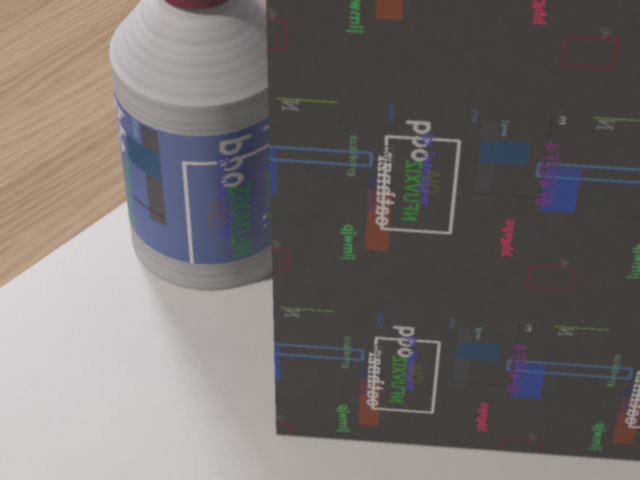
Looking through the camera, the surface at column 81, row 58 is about 189.2 cm away.
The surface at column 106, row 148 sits 177.4 cm from the camera.
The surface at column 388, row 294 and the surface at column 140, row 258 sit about 14.5 cm from each other.
